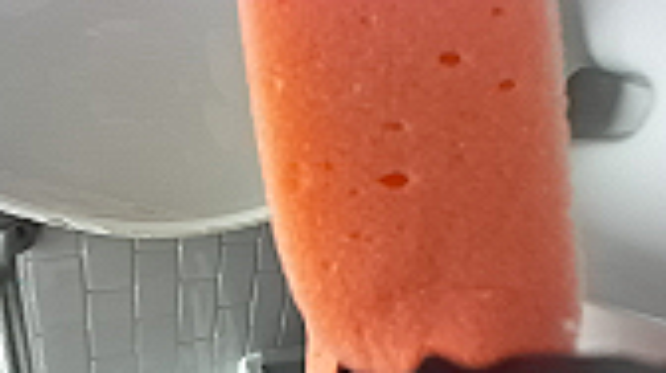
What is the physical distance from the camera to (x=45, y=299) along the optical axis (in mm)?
646

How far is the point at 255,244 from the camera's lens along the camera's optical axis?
0.760 meters

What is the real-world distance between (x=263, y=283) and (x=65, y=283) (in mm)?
384

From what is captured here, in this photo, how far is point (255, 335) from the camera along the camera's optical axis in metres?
0.858

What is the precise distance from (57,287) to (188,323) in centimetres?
26.3

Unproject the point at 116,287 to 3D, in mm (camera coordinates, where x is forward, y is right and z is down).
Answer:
(685, -411, 195)

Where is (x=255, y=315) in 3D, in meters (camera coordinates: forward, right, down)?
(0.835, -0.164, 0.304)

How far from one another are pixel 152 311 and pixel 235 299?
6.84 inches

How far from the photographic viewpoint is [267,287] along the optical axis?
81.5cm

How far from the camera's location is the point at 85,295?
66.8 cm

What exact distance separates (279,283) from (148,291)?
279 mm

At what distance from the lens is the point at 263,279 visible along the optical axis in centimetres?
80.3

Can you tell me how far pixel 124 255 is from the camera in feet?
2.195

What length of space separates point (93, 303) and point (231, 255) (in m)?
0.278

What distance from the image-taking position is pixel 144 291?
27.94 inches

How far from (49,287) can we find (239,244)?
1.159ft

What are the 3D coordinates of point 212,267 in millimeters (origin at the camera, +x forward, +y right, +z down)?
(746, -240, 169)

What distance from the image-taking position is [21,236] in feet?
1.944
